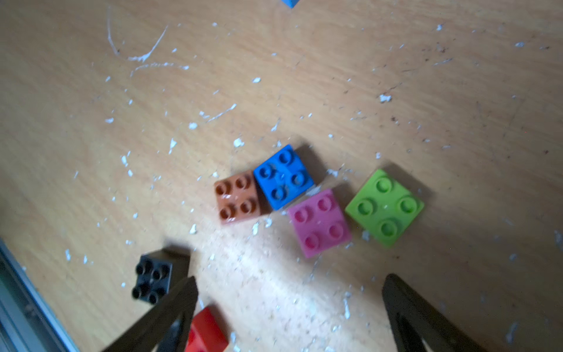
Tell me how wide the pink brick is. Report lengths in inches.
1.3 in
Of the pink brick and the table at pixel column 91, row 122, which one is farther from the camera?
the table
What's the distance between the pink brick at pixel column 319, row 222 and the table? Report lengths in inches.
10.3 in
